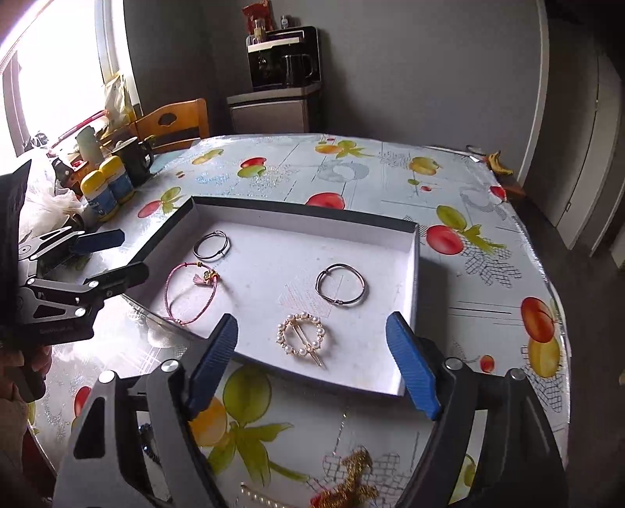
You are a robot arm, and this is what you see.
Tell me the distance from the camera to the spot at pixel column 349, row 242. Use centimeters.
26.4 cm.

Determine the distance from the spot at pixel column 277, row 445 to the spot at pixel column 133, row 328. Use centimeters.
19.6 cm.

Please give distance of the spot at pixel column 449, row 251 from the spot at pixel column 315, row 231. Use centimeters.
16.0 cm.

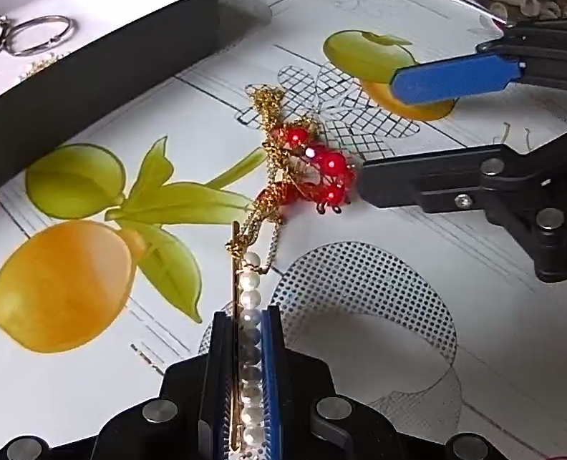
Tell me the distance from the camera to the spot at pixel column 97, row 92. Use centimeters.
17.9 cm.

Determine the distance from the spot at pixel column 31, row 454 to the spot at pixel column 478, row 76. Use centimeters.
20.1 cm.

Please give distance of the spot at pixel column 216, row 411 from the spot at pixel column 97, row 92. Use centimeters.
15.6 cm.

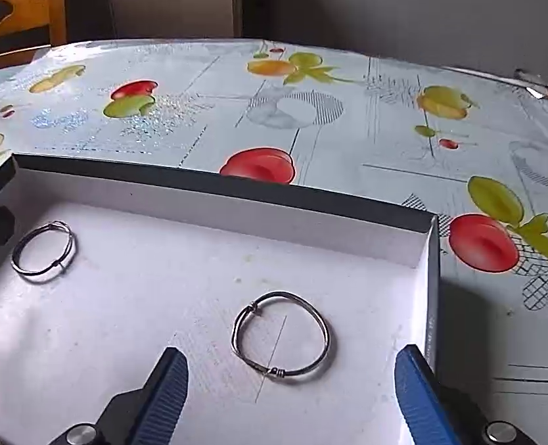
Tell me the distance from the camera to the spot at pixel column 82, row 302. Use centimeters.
20.5 cm.

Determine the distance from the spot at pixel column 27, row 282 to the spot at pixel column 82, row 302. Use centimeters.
4.7 cm.

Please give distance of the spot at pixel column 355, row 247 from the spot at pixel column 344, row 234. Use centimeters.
1.1 cm.

